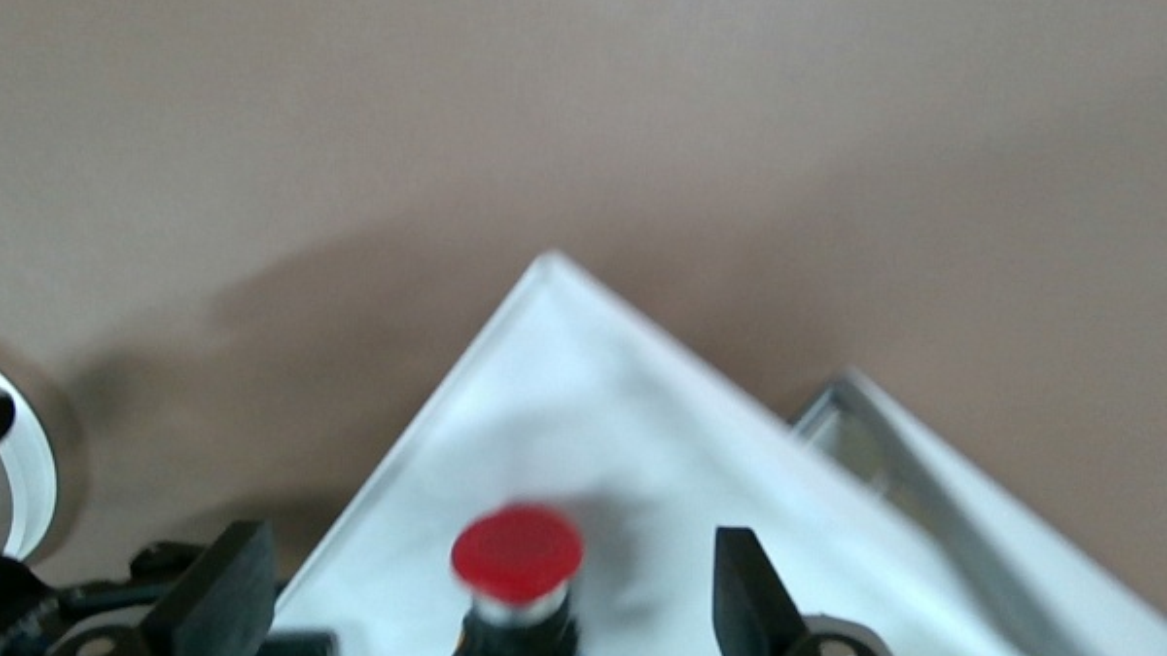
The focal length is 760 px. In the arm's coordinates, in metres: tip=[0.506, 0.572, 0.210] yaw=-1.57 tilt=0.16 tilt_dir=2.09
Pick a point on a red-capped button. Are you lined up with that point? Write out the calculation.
Red-capped button: at (516, 551)
Going straight down, the gripper lands at: (540, 430)
Error right in the image ≈ -0.006 m
Error up in the image ≈ -0.031 m
Image right, in the arm's axes = (cos(yaw), sin(yaw)) = (cos(-1.57), sin(-1.57)) = (0.001, -1.000)
Image up, in the arm's axes = (-sin(yaw), cos(yaw)) = (1.000, 0.001)
Move = error right · image right + error up · image up = -0.006 · (0.001, -1.000) + (-0.031) · (1.000, 0.001) = (-0.031, 0.006) m
New position = tip + move = (0.506, 0.572) + (-0.031, 0.006) = (0.475, 0.578) m
Length of the move = √((-0.031)² + 0.006²) = 0.032 m
Lined up (within 0.02 m)? 0.032 ≥ 0.02, so no
